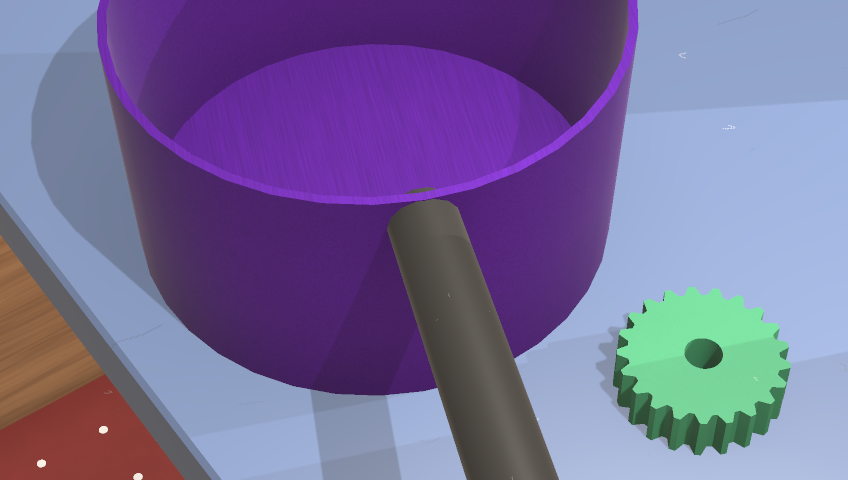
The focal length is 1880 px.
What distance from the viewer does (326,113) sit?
0.687m

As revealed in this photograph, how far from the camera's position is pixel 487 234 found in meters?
0.558

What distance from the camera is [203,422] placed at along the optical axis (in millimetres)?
601

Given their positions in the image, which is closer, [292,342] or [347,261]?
[347,261]

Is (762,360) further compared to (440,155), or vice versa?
(440,155)

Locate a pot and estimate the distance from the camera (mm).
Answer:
(376, 137), 679 mm

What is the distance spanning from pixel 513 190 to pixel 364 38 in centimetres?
17.8

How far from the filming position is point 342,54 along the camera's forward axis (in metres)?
0.707

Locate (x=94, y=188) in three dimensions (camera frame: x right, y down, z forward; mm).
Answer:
(-117, -18, 668)

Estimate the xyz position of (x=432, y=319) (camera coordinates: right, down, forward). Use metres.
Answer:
(0.002, 0.021, 0.501)

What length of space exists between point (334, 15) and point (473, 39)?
0.053 m

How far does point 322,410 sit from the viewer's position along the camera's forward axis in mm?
604

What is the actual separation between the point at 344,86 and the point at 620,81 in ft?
0.515

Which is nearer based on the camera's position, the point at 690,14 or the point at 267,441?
the point at 267,441

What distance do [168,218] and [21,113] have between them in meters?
0.138

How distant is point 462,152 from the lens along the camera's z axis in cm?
67.4

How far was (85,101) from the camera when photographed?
0.697m

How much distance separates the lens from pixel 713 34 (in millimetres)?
720
